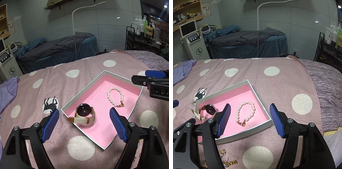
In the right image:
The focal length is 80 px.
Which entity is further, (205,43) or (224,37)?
(205,43)

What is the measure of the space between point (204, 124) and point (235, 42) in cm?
99.8

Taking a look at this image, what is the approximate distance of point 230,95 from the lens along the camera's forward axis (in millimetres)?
261

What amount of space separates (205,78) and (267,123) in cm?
38.0

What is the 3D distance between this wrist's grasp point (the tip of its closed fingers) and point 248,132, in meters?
0.069

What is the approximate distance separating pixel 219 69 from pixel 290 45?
117.9cm

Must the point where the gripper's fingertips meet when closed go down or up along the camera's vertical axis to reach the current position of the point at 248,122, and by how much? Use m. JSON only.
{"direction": "down", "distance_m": 0.068}

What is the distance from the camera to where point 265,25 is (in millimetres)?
1160

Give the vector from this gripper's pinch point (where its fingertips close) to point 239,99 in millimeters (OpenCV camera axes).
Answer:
(-50, 15, 131)

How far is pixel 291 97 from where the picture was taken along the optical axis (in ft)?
0.769

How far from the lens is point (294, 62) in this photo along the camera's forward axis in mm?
363

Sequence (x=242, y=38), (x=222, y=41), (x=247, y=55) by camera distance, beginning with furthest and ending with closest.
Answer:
(x=222, y=41) > (x=247, y=55) > (x=242, y=38)

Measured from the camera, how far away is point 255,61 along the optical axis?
1.404 ft

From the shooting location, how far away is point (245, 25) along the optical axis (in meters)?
1.415

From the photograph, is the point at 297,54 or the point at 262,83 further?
the point at 297,54

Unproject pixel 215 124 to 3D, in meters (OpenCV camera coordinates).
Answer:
(-0.043, 0.043, 0.068)

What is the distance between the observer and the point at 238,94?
27.4 cm

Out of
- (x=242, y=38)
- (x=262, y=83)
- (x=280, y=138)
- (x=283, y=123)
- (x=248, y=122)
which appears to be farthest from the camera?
(x=242, y=38)

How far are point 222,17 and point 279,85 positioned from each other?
280.3 cm

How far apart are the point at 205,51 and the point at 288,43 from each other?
149.4 cm

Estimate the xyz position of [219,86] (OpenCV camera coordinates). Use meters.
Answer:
(-0.163, 0.007, 0.313)

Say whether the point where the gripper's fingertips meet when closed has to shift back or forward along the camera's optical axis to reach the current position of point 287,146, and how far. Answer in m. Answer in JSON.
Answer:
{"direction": "back", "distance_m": 0.084}

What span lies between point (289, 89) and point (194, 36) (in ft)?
5.320

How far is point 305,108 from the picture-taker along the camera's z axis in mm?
194

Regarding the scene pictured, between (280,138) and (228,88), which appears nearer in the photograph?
(280,138)

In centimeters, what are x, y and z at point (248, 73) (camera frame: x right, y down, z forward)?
(-3.8, -5.0, 35.6)

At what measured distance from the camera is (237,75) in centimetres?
35.5
